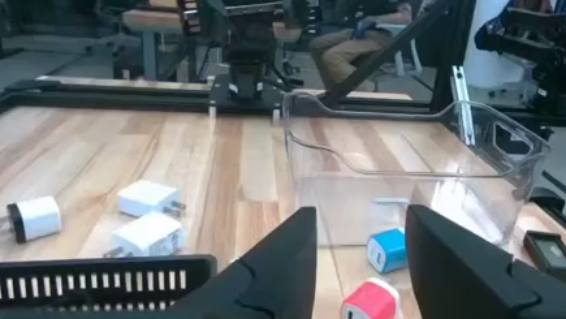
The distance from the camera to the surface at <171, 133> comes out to 66.2 cm.
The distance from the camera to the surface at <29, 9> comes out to 465.4 cm.
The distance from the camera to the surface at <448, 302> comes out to 7.7 cm.
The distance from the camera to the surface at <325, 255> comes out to 39.8 cm.
